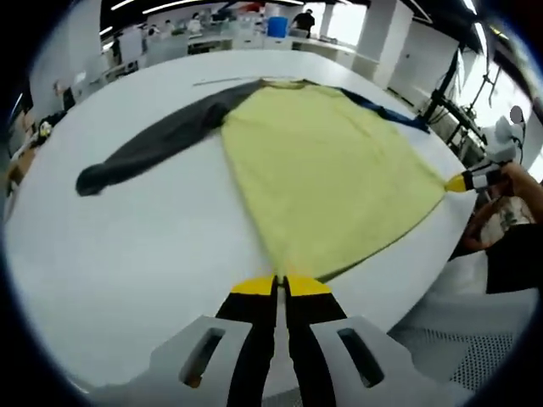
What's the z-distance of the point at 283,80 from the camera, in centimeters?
about 40.6 cm
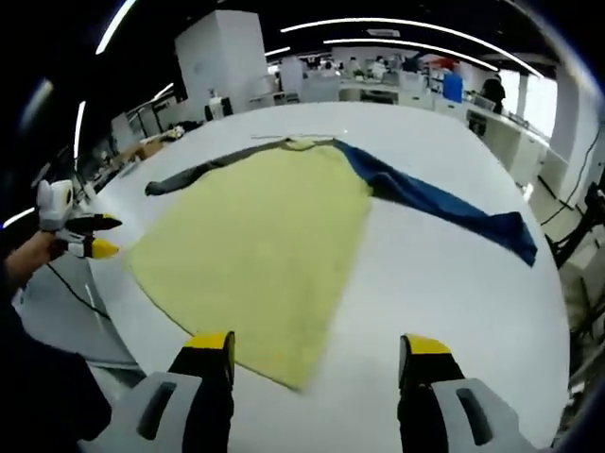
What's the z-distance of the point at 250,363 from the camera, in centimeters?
about 13.3 cm
